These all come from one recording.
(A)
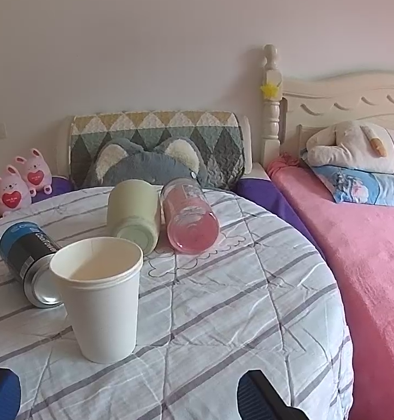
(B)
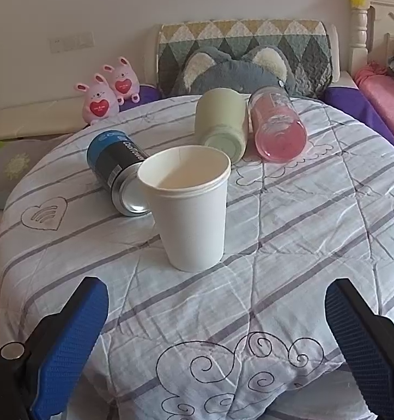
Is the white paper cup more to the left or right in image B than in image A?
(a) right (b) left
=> a
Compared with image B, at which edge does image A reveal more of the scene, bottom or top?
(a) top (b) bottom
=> a
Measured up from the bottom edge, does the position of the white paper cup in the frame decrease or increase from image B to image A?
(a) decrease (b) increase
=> a
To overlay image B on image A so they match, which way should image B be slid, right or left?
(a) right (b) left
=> b
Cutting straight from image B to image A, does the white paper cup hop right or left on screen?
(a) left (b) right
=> a
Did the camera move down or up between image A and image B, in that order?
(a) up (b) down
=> b
